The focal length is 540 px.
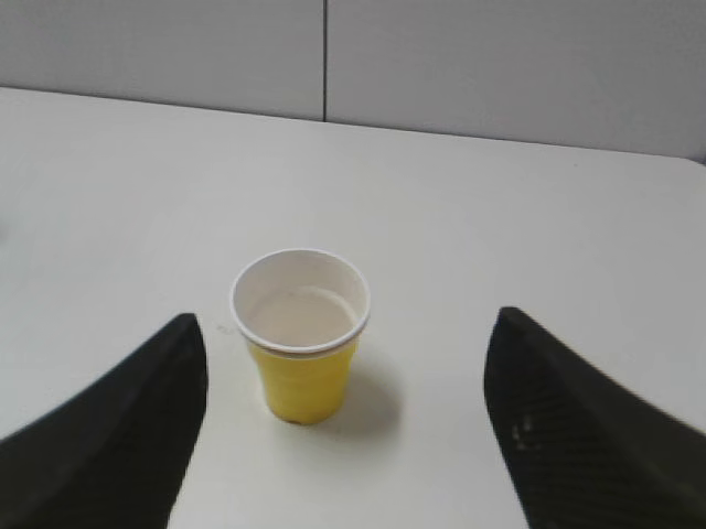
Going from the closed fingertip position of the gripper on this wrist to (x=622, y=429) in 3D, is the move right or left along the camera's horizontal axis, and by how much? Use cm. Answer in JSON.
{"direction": "right", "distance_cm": 3.8}

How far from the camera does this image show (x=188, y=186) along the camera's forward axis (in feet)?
1.500

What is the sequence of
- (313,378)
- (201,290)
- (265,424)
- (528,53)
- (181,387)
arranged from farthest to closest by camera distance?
1. (528,53)
2. (201,290)
3. (265,424)
4. (313,378)
5. (181,387)

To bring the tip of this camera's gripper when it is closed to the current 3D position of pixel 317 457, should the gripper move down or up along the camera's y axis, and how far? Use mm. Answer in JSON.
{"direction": "down", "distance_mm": 88}

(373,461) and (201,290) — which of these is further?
(201,290)

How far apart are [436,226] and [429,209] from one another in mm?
21

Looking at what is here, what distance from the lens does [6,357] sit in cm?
32.7

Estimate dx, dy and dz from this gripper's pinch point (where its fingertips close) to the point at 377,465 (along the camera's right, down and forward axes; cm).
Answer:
(1.3, 9.1, 16.5)

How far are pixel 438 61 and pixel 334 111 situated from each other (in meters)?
0.115

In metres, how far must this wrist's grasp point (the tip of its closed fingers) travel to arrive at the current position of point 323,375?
0.148

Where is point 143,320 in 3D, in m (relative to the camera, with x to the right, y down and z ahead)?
(-0.137, 0.049, 0.352)

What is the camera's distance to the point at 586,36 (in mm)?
476

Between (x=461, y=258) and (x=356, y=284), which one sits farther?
(x=461, y=258)

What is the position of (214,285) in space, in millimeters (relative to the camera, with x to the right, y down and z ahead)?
(-98, 29, 375)

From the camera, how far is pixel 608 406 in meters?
0.082

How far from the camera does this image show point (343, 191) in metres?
0.462

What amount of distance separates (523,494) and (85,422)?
0.079 m

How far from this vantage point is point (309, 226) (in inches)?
16.78

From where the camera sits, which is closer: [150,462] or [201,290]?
[150,462]

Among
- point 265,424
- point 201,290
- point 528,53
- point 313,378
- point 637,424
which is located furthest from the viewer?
point 528,53

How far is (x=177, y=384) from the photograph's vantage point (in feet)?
0.327

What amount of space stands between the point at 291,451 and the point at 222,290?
128mm

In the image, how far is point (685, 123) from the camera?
0.515 metres

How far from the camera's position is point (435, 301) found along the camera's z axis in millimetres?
373

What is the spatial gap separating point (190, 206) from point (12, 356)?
0.165 m

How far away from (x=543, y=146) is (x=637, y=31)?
4.79 inches

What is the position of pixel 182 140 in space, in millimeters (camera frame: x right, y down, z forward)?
(-162, -98, 510)
